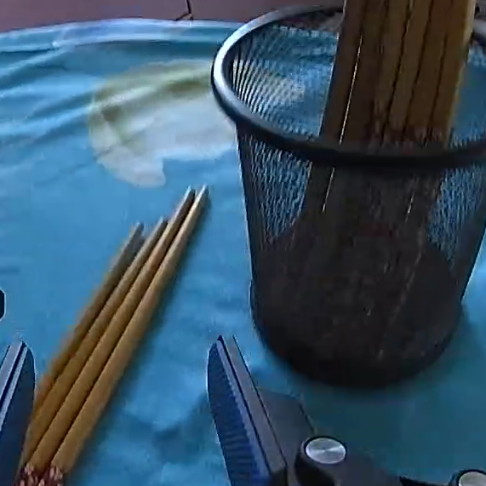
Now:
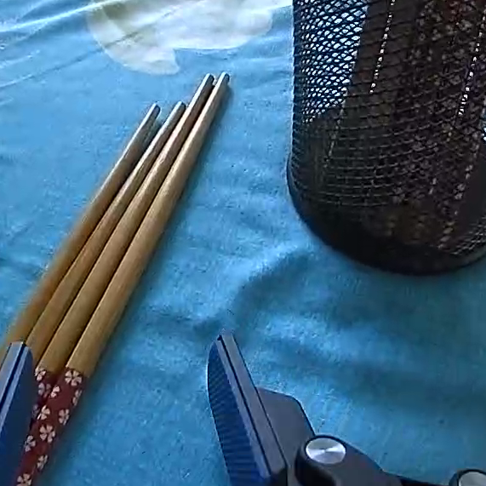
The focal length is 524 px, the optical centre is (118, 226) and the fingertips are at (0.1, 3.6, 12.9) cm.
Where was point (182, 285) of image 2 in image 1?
[150, 394]
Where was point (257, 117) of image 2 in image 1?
[230, 233]
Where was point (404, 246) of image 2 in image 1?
[347, 364]
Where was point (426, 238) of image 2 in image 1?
[365, 358]
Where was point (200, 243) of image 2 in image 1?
[168, 356]
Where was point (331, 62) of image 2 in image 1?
[279, 223]
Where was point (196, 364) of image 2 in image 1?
[158, 463]
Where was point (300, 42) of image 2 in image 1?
[251, 207]
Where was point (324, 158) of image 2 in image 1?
[277, 287]
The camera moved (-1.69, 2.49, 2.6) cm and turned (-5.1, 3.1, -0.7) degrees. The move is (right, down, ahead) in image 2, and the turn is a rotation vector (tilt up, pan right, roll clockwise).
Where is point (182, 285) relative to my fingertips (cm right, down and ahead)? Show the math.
Match in image 1: (150, 394)
Lens distortion: small
Without the rotation = (150, 394) rotated by (5.1, -3.1, 0.7) degrees = (119, 344)
Parallax in x = 119 − 182 = -63 px
Pixels from centre = 119 − 118 = 1 px
Depth = (focal length × move right − pixels from centre × move ahead) ÷ parallax = (524 × (-1.69) − 1 × 2.6) ÷ (-63) = (-885.56 − 2.6) ÷ (-63) = -888.16 ÷ (-63) = 14.1 cm
Right of the camera = (x − centre x) × depth ÷ focal length = (182 − 118) × 14.1 ÷ 524 = 1.7 cm
Down from the camera = (y − centre y) × depth ÷ focal length = (285 − 226) × 14.1 ÷ 524 = 1.6 cm
Offset = (right, down, depth) − fingertips = (1.7, 1.6, 14.1) − (0.1, 3.6, 12.9) = (1.6, -2.0, 1.2) cm
Between the fingers? no
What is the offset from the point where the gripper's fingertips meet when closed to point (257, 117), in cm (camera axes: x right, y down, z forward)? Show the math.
Match in image 1: (230, 233)
Lens distortion: small
Without the rotation = (230, 233) rotated by (5.1, -3.1, 0.7) degrees = (201, 188)
Parallax in y = 188 − 117 = 71 px
Pixels from centre = 188 − 226 = -38 px
Depth = (focal length × move down − pixels from centre × move ahead) ÷ parallax = (524 × 2.49 − (-38) × 2.6) ÷ 71 = (1304.76 − (-98.8)) ÷ 71 = 1403.56 ÷ 71 = 19.8 cm
Right of the camera ≈ 5.5 cm
Down from the camera ≈ -4.3 cm
Offset = (right, down, depth) − fingertips = (5.5, -4.3, 19.8) − (0.1, 3.6, 12.9) = (5.4, -7.9, 6.9) cm
Between the fingers? no
